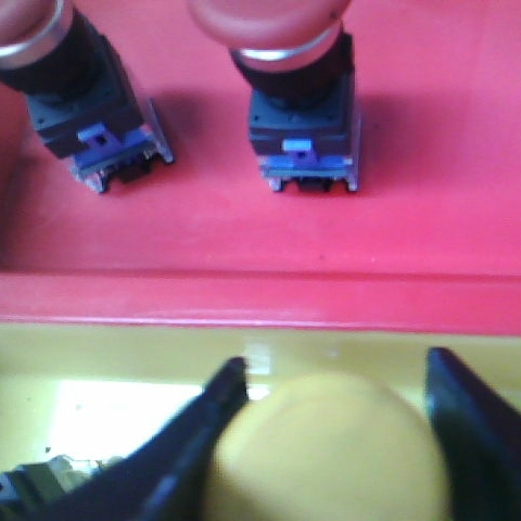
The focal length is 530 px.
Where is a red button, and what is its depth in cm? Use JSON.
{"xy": [244, 24], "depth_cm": 11.4}
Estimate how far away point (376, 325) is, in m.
0.14
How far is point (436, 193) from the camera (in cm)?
17.8
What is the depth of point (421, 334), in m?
0.14
